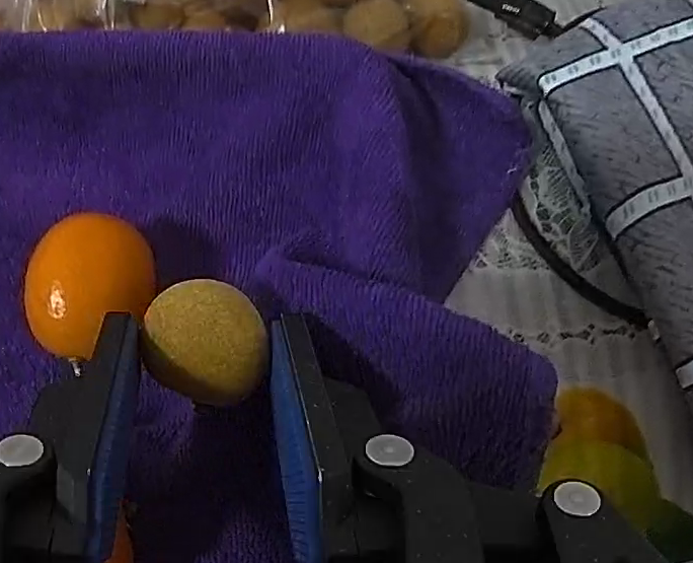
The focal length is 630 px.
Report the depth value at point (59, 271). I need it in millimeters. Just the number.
128
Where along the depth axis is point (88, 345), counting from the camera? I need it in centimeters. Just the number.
13.1
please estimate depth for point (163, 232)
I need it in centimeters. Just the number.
16.0
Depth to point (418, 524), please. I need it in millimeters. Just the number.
72
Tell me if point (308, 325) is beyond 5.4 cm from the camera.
Yes
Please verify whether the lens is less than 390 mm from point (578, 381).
Yes
